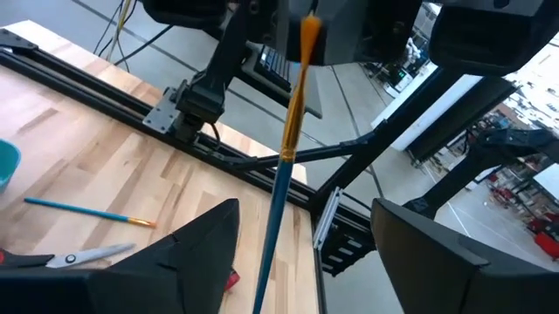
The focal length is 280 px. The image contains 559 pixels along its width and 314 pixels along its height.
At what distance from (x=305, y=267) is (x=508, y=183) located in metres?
6.004

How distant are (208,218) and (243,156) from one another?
1.996 feet

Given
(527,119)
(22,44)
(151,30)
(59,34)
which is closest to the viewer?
(22,44)

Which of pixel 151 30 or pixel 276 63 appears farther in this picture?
pixel 151 30

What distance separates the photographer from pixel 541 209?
4595 mm

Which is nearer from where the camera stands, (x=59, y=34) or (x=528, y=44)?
(x=528, y=44)

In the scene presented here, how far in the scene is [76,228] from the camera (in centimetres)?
39.0

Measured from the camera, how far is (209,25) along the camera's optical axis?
154 millimetres

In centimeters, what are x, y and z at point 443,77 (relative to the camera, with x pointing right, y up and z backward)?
(29.3, 15.0, -51.0)

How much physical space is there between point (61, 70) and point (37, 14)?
2.102m

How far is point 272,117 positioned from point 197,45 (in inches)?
44.58

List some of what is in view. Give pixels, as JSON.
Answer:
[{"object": "thin brush", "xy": [281, 182]}, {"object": "blue handle", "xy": [269, 252]}]

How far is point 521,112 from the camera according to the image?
12.995 ft

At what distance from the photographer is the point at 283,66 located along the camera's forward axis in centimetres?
112.5

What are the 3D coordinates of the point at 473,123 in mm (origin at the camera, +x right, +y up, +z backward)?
(2646, 503, -3866)

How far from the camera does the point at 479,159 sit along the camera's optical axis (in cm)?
61.5

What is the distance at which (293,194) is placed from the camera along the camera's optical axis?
0.712m

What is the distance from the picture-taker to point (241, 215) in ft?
1.922
